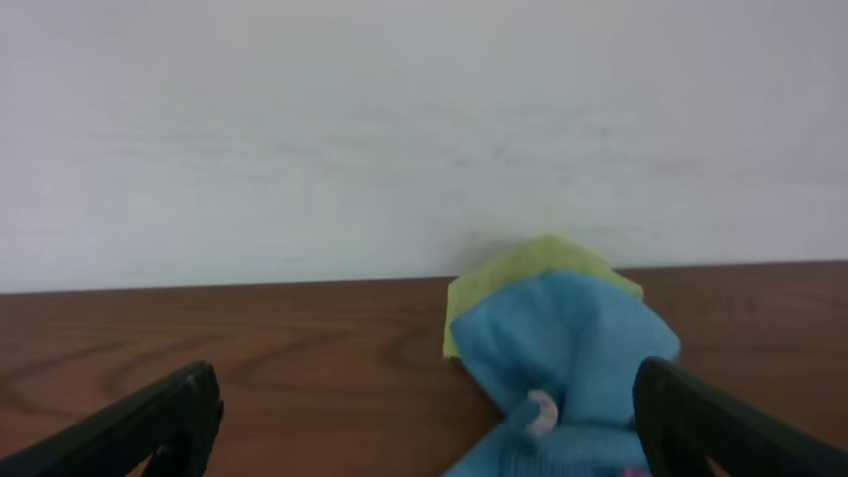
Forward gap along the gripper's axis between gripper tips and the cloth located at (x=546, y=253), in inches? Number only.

11

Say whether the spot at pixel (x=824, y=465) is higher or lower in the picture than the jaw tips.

lower

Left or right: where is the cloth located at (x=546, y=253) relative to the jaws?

right

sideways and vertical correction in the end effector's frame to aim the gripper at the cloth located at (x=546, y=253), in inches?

right 5 and down 4

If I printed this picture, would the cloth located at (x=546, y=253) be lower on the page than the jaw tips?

no

